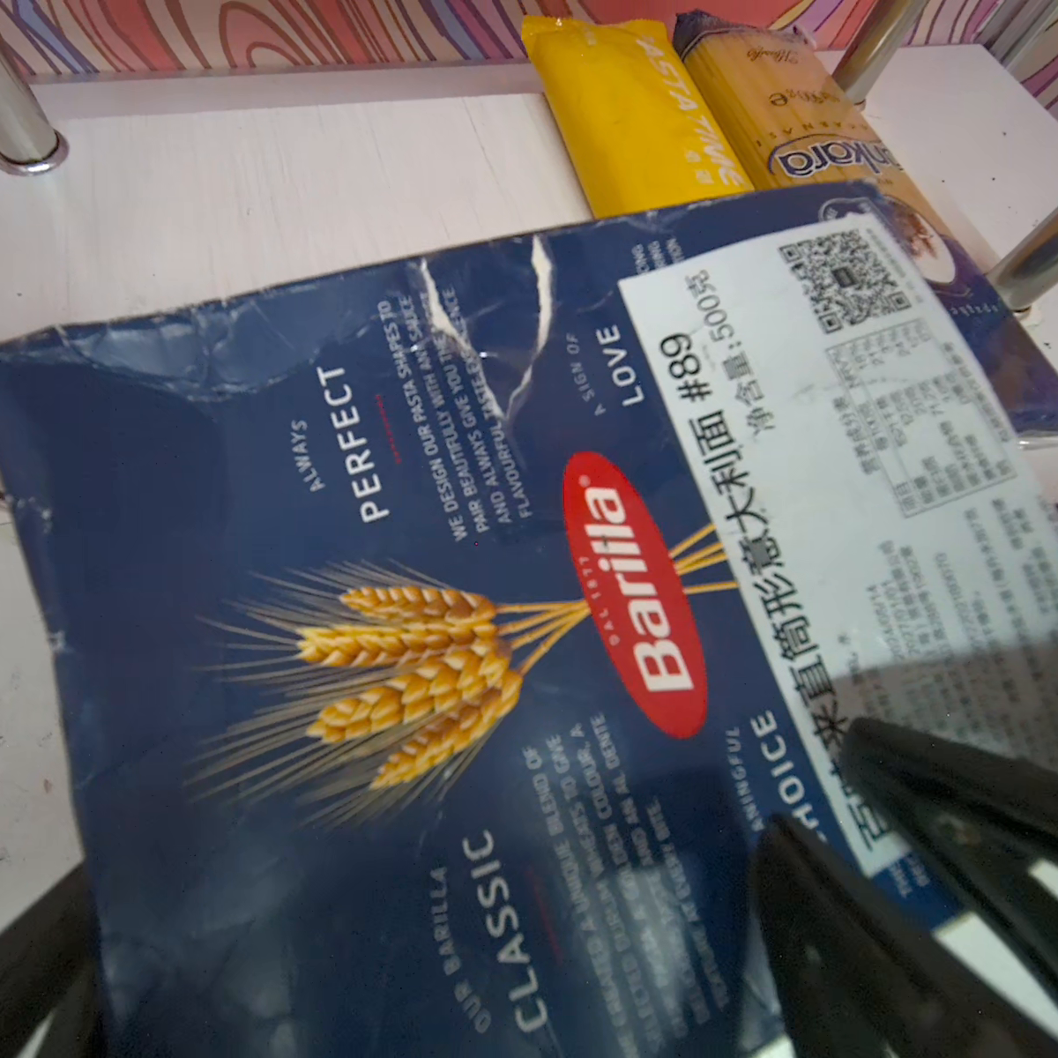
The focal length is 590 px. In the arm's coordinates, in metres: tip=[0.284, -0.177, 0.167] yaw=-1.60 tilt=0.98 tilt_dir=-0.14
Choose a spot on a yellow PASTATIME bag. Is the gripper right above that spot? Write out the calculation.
Yellow PASTATIME bag: pixel (652, 156)
Going straight down, the gripper lands at: (454, 853)
Gap right in the picture ≈ 0.101 m
Gap up in the picture ≈ 0.270 m
Picture right, in the arm's axes = (cos(yaw), sin(yaw)) = (cos(-1.60), sin(-1.60)) = (-0.029, -1.000)
Picture up, in the arm's axes = (-sin(yaw), cos(yaw)) = (1.000, -0.029)
Move = gap right × picture right + gap up × picture up = 0.101 × (-0.029, -1.000) + 0.270 × (1.000, -0.029) = (0.267, -0.109) m
New position = tip + move = (0.284, -0.177) + (0.267, -0.109) = (0.551, -0.286) m
Distance to move = √(0.267² + (-0.109)²) = 0.288 m
Lined up (within 0.02 m)? 0.288 ≥ 0.02, so no
